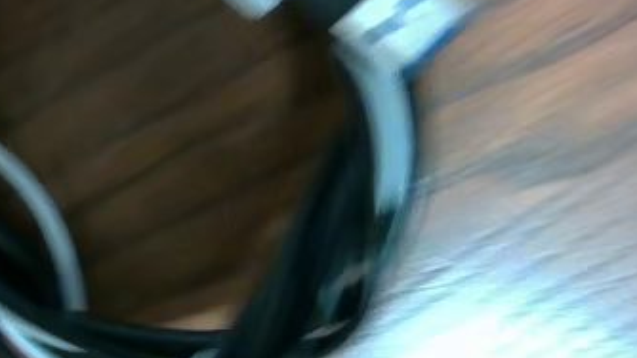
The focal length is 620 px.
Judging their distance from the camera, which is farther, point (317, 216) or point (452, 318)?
point (452, 318)

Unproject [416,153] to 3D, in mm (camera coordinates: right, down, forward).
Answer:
(18, -5, 123)

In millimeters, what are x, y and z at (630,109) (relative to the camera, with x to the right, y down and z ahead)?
(57, -13, 125)

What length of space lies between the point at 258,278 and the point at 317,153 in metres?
0.028

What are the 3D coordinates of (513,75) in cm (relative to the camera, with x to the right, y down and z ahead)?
(3.6, -1.9, 12.3)

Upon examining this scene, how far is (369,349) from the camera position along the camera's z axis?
0.129 metres

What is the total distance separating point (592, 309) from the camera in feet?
0.425

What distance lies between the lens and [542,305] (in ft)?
0.424

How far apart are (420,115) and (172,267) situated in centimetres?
5.8

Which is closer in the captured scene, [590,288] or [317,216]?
[317,216]

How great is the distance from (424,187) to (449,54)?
25 millimetres

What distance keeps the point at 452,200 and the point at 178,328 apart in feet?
0.193

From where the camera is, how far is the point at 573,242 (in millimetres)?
128

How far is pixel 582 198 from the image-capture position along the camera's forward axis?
4.98 inches

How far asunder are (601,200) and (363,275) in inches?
1.99

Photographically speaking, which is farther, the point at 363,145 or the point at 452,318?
the point at 452,318

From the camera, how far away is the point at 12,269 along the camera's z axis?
0.117 meters

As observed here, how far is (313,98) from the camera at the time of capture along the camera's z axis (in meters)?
0.123

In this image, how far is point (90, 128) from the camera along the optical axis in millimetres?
122

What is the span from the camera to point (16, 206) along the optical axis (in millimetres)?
122
